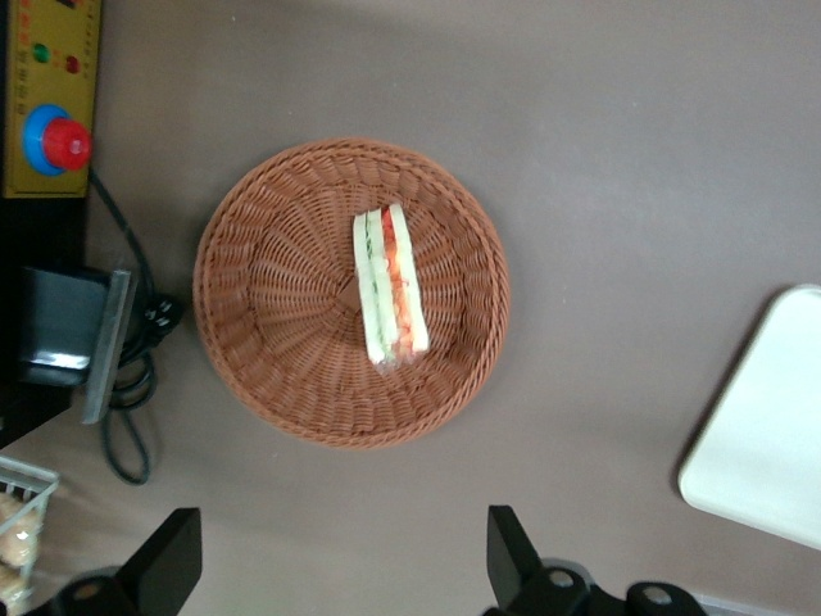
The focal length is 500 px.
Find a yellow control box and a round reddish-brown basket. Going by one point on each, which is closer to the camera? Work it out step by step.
Yellow control box: pixel (51, 96), depth ≈ 40.8 cm
Round reddish-brown basket: pixel (284, 309), depth ≈ 50.3 cm
Comparison: 40.8 < 50.3
Closer: yellow control box
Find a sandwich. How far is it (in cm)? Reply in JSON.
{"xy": [391, 289], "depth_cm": 41.3}
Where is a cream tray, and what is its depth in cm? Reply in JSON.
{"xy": [770, 438], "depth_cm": 54.2}
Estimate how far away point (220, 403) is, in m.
0.54
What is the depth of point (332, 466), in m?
0.56
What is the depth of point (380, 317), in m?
0.40
